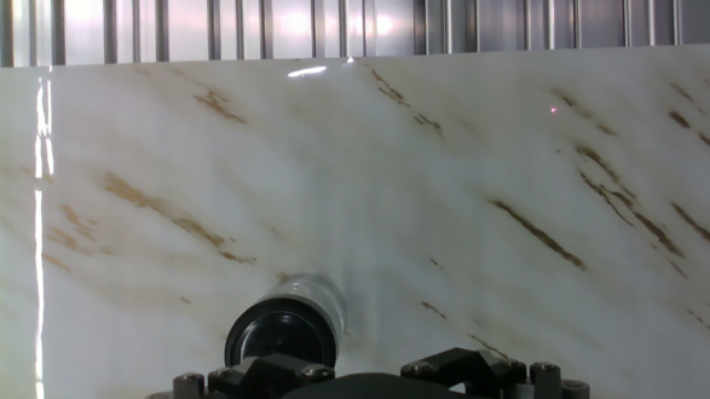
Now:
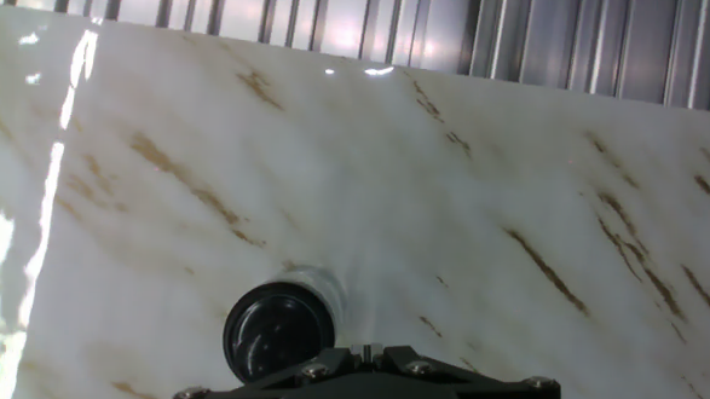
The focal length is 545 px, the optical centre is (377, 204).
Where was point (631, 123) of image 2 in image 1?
[597, 72]
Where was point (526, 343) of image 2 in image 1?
[531, 309]
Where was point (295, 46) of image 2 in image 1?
[247, 55]
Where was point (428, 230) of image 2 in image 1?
[414, 216]
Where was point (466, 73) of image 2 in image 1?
[423, 49]
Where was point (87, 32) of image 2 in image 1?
[41, 81]
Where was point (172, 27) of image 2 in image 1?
[121, 59]
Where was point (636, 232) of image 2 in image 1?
[620, 179]
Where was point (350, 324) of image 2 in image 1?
[353, 323]
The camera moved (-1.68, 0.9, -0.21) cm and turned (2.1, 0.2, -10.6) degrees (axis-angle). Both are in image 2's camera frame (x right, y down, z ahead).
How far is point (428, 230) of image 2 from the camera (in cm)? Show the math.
Match in image 1: (414, 216)
Lens distortion: small
With the camera's turn undone = (414, 216) rotated by (-2.1, -0.2, 10.6) degrees = (407, 242)
Disparity in x = 407 - 428 = -21 px
Pixels from centre = 407 - 377 = 30 px
Depth = (focal length · move right - pixels from centre · move ahead) / disparity = (545 · (-1.68) - 30 · (-0.21)) / (-21) = (-915.6 - (-6.3)) / (-21) = -909.3 / (-21) = 43.3 cm
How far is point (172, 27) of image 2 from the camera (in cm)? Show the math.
Match in image 1: (121, 59)
Lens distortion: small
With the camera's turn undone = (121, 59) rotated by (-2.1, -0.2, 10.6) degrees = (150, 36)
Disparity in x = 150 - 172 = -22 px
Pixels from centre = 150 - 377 = -227 px
Depth = (focal length · move right - pixels from centre · move ahead) / disparity = (545 · (-1.68) - (-227) · (-0.21)) / (-22) = (-915.6 - 47.67) / (-22) = -963.27 / (-22) = 43.8 cm
